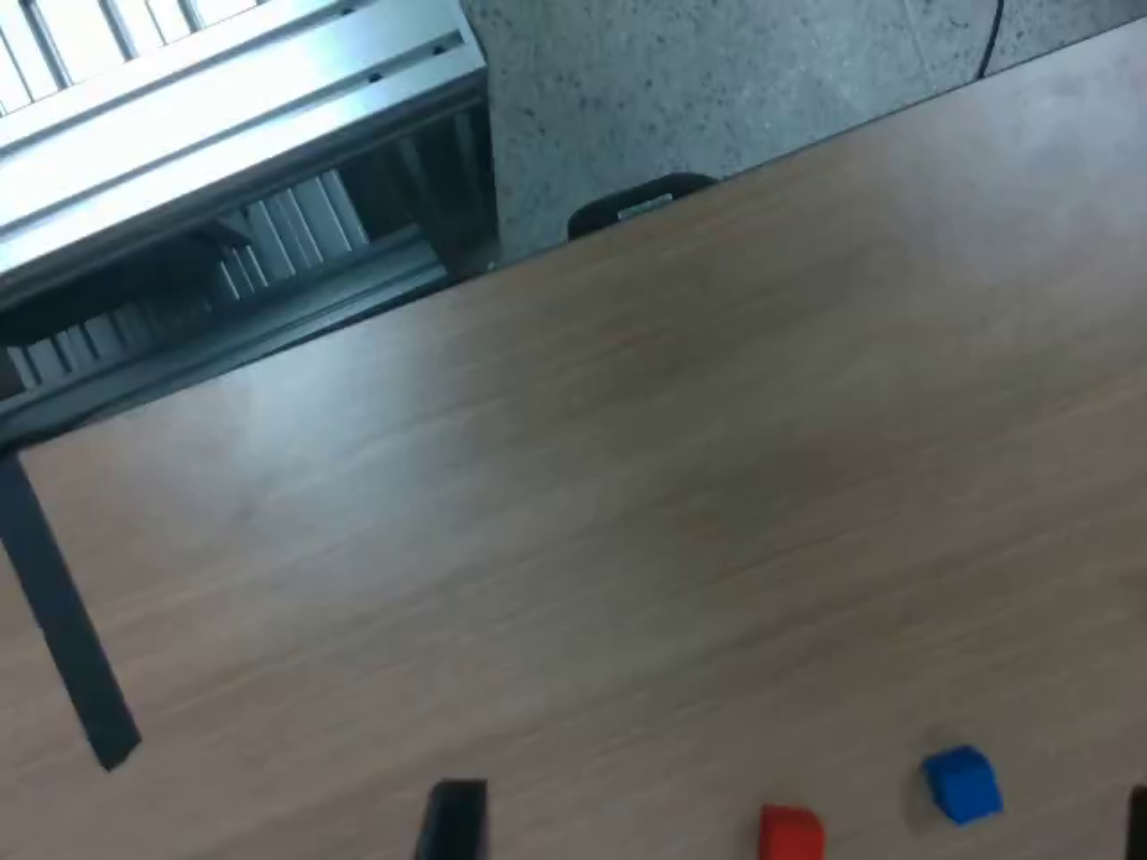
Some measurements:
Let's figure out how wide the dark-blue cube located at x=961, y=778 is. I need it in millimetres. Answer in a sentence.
I'd say 31 mm.
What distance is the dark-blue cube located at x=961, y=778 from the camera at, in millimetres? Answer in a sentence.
It's about 529 mm away.
